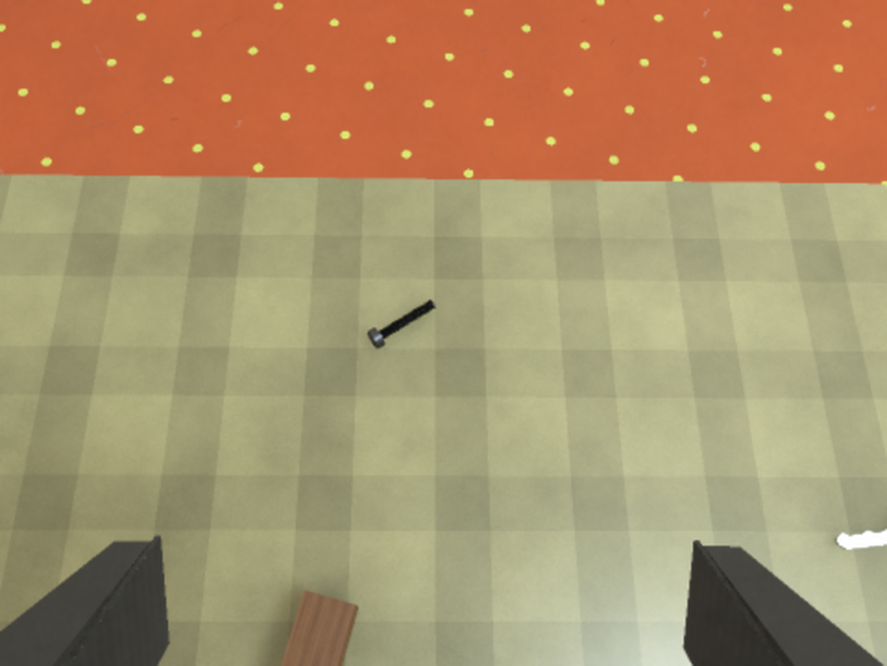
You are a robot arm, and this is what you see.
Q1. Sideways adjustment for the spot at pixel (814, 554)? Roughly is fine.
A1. right by 16 cm

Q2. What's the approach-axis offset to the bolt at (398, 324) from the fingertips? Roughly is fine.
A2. about 24 cm

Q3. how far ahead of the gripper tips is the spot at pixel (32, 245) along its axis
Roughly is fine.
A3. about 27 cm

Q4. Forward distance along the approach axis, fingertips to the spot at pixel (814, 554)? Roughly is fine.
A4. about 19 cm

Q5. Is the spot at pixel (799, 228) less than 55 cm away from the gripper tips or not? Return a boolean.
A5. true

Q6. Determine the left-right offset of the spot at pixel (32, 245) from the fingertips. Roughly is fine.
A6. left by 19 cm

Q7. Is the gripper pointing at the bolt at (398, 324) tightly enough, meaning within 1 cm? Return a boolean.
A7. false

